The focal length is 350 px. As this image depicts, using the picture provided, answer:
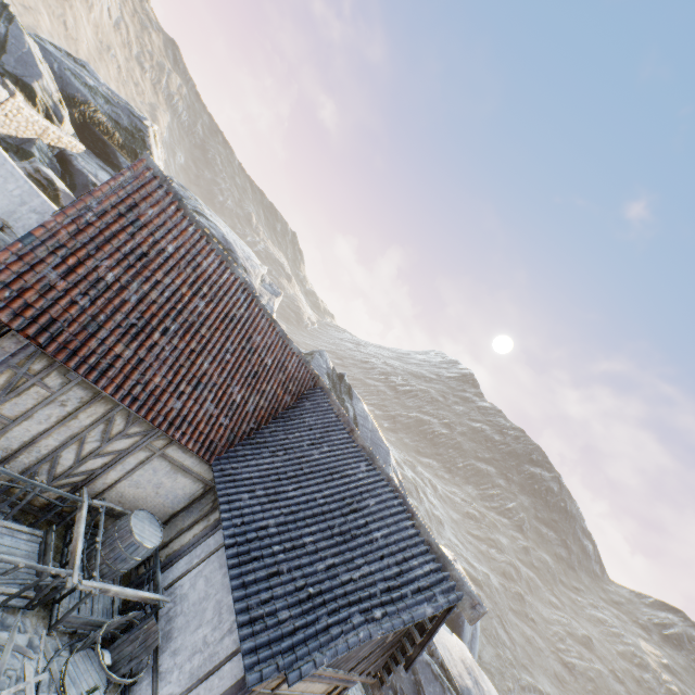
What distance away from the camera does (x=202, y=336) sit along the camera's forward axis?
26.8ft

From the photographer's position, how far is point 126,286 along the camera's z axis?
266 inches

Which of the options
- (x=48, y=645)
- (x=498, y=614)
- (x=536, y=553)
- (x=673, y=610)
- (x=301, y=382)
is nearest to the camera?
(x=48, y=645)

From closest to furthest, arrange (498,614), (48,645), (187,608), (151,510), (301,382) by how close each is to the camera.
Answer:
(48,645) < (187,608) < (151,510) < (301,382) < (498,614)

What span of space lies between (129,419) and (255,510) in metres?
3.10

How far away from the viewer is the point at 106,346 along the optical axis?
636 centimetres

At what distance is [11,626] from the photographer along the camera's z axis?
216 inches

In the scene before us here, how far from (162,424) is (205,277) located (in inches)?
139

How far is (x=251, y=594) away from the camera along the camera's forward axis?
5746 millimetres

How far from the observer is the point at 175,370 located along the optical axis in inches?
295

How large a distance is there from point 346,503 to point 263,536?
1915mm

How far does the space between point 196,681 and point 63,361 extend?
5843 millimetres

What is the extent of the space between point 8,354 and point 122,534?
4.12 metres

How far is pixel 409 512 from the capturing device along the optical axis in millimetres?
7781

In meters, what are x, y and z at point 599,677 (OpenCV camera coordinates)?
(34.67, 45.26, 47.72)

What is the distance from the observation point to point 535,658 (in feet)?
139

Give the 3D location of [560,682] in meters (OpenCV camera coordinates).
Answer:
(26.02, 40.85, 42.38)

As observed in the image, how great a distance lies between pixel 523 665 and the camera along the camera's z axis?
39.0 m

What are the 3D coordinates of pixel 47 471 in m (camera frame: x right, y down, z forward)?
(-5.75, 2.38, 6.66)

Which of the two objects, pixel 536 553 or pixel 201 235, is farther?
pixel 536 553

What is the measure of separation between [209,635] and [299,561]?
2117 mm

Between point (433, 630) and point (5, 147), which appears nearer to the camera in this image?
point (433, 630)
